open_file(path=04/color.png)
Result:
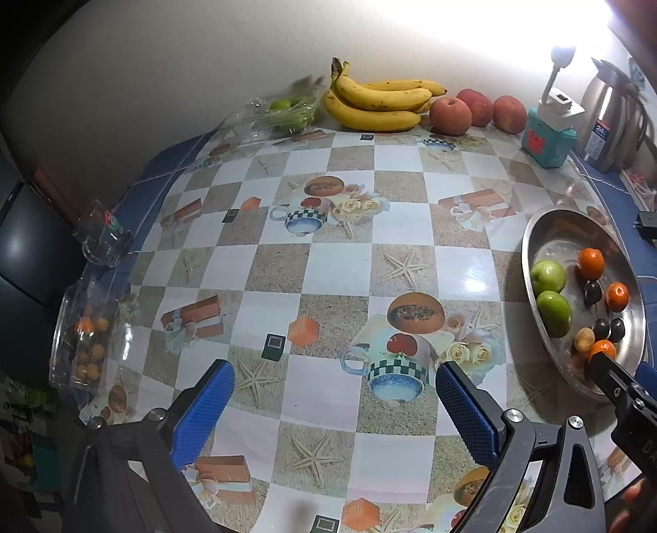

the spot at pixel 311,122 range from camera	38.4cm
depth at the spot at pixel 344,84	31.7cm
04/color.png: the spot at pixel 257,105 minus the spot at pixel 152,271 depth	11.8cm
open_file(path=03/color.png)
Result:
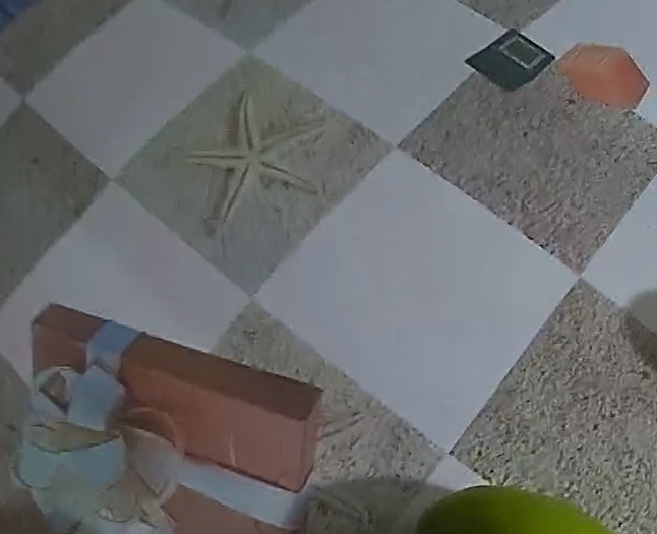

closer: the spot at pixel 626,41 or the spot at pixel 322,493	the spot at pixel 322,493
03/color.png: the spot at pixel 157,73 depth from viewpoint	20.7cm
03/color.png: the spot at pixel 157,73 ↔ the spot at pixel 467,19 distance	10.7cm
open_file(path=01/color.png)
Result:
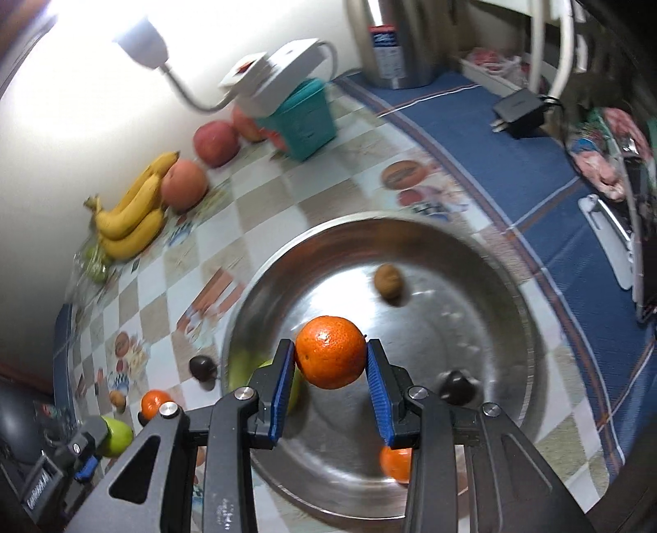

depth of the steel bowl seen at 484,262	15.1cm
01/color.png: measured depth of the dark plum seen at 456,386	13.8cm
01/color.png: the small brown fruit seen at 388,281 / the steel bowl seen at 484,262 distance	7.2cm
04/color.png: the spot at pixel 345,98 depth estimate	33.8cm
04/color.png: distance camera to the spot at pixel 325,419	19.0cm
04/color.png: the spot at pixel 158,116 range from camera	44.6cm
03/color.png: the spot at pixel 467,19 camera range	20.2cm
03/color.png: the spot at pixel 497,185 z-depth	17.5cm
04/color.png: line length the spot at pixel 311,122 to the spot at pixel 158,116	48.1cm
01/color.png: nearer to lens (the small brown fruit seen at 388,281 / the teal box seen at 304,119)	the small brown fruit
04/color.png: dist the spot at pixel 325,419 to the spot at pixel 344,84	46.6cm
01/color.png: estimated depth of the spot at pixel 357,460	15.5cm
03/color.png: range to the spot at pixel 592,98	18.4cm
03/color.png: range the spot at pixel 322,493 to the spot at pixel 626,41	17.7cm
